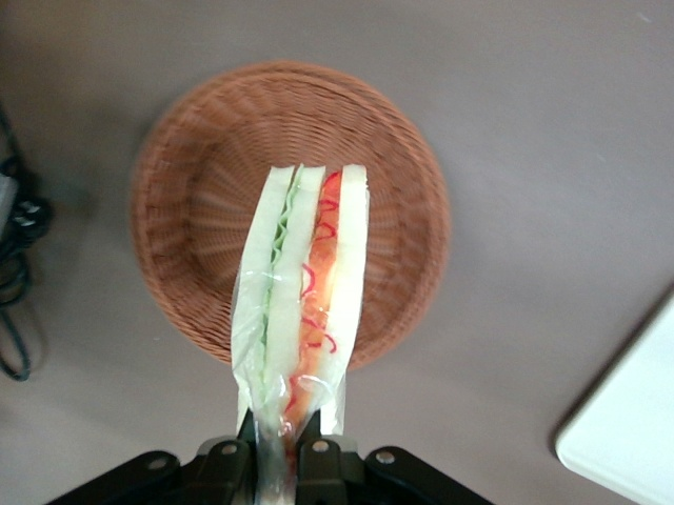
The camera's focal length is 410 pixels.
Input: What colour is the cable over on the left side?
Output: Black
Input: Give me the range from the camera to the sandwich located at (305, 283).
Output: The sandwich located at (305, 283) sits about 13.3cm away.
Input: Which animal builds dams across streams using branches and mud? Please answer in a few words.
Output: The beaver
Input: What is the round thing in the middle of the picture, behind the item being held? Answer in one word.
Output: Basket
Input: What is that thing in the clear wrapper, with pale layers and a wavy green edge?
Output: It is a sandwich, possibly a toy one.
